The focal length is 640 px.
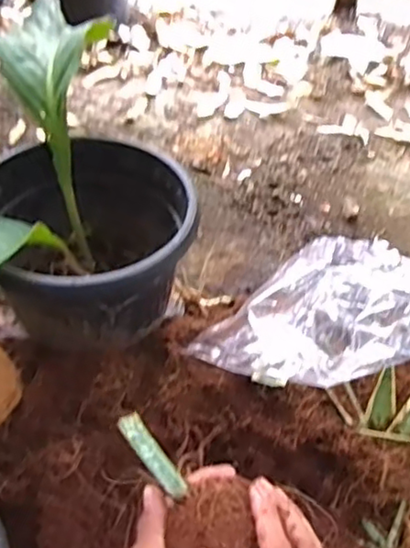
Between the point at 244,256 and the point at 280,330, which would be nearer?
the point at 280,330

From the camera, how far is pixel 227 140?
4.818 feet

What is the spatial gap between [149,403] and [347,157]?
790 millimetres

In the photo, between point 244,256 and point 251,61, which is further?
point 251,61

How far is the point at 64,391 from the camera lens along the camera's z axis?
94.9 cm

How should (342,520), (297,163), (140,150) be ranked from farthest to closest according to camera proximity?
(297,163) → (140,150) → (342,520)

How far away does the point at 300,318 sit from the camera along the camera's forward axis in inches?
40.19

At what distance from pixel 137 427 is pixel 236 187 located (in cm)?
98.1

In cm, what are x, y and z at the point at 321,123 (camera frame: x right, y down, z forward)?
(27.7, -35.5, 153.3)

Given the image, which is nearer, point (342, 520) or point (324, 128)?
point (342, 520)

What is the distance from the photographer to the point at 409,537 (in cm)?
78.2

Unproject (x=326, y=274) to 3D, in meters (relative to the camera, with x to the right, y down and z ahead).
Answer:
(0.201, 0.002, 1.046)

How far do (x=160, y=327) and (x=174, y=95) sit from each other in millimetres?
748

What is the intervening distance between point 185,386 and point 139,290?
0.171 meters

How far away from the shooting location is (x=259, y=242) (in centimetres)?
124.1

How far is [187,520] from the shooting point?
1.327ft

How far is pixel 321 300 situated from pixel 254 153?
50.9 centimetres

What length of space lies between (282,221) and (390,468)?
589 millimetres

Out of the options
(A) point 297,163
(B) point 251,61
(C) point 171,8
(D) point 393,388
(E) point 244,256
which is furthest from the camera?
(C) point 171,8

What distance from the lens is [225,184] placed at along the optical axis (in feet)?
4.484

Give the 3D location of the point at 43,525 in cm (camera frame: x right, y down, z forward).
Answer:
(-19.8, 30.8, 77.0)

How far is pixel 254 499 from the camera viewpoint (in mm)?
410

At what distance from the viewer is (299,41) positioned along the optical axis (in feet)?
5.787
